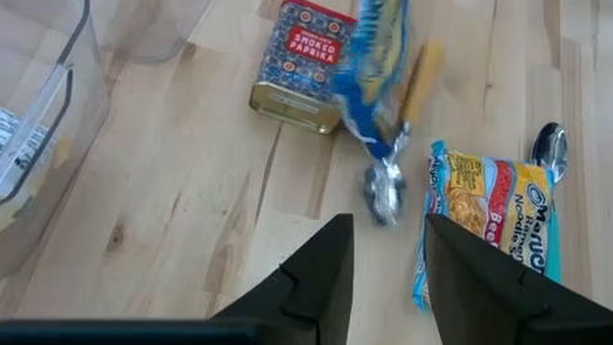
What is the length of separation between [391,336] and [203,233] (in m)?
0.151

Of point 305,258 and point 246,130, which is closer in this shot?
point 305,258

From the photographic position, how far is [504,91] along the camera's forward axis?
1.265ft

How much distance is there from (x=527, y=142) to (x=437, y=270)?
13.40 inches

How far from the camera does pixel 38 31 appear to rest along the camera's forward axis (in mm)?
313

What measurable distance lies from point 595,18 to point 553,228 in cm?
28.8

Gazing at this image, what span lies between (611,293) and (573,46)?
25.9 cm

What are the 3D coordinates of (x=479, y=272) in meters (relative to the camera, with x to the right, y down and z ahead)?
(0.030, 0.017, 0.070)

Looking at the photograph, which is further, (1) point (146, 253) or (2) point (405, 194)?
(2) point (405, 194)

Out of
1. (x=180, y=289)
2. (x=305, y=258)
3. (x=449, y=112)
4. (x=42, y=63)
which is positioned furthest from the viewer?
(x=449, y=112)

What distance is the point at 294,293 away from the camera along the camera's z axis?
0.218 ft

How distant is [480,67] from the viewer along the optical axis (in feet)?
1.275

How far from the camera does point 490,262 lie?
7.4 cm

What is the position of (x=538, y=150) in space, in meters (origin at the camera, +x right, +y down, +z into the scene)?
(0.210, -0.020, 0.360)

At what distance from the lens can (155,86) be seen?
319 mm

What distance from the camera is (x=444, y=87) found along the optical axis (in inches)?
14.64

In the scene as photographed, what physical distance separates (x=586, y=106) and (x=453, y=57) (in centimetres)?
15.7

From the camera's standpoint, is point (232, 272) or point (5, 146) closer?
point (5, 146)

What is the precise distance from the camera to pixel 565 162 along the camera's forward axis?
364mm

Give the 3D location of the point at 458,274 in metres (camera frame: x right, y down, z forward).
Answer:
(0.029, 0.019, 0.078)

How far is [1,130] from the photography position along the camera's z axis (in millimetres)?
248

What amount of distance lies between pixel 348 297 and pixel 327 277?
0.067 feet

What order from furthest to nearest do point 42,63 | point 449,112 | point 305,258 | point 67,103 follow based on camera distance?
1. point 449,112
2. point 42,63
3. point 67,103
4. point 305,258
